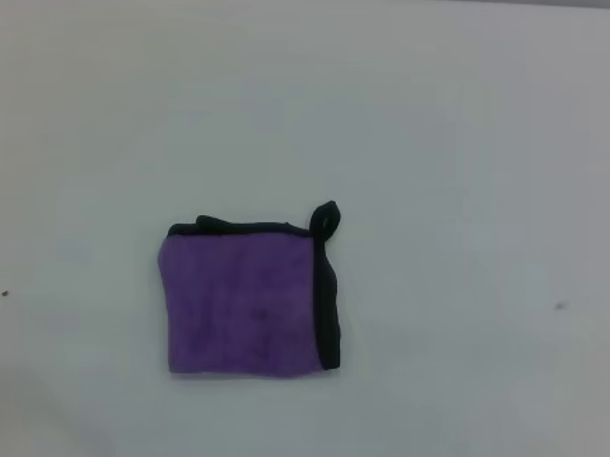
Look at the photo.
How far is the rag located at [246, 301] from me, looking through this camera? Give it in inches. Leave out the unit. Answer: 22.4
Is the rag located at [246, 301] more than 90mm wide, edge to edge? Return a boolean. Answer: True
